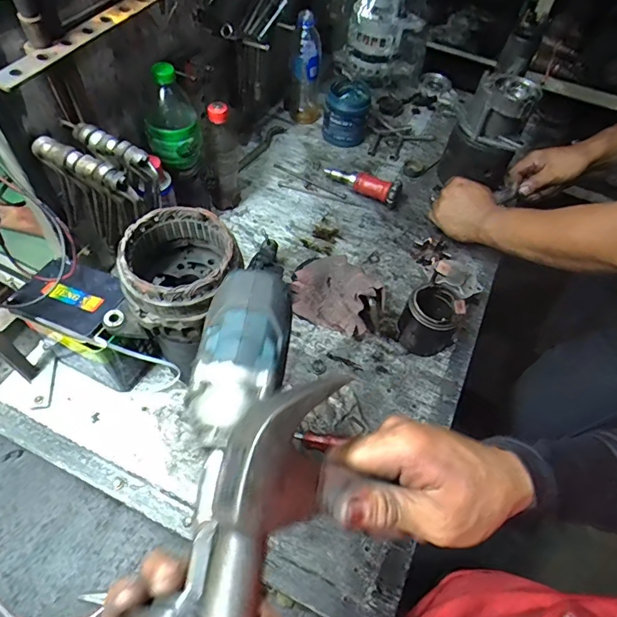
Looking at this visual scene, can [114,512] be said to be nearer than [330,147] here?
Yes

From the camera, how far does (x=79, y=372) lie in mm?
621

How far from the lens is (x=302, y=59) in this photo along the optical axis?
0.891m

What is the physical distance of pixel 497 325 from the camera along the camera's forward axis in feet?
4.621

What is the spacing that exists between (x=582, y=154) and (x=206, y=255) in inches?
26.50

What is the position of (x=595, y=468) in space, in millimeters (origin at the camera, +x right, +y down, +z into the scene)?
(204, 113, 316)

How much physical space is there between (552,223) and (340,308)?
0.324 metres

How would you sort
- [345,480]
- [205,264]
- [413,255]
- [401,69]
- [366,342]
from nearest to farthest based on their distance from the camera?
[345,480]
[205,264]
[366,342]
[413,255]
[401,69]

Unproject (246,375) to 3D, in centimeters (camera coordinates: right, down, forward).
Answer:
(-4.0, 4.3, 28.4)

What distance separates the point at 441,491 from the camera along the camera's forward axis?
0.251m

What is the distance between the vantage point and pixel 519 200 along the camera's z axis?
0.842 meters

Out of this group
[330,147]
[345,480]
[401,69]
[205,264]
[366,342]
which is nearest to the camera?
[345,480]

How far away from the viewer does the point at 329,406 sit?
0.621 m

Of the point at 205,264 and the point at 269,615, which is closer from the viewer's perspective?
the point at 269,615

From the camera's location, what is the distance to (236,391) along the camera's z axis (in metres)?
0.280

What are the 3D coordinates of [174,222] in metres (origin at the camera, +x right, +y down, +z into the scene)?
(-0.152, -0.098, 0.506)

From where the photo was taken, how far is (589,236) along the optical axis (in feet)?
1.951

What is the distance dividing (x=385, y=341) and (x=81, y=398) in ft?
1.466

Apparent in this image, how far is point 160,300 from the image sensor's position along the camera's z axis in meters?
0.443

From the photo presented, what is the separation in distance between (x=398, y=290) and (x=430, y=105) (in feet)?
1.897

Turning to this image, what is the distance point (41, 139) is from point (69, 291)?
17.6 centimetres

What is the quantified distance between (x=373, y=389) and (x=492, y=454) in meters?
0.374

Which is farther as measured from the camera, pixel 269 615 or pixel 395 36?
pixel 395 36
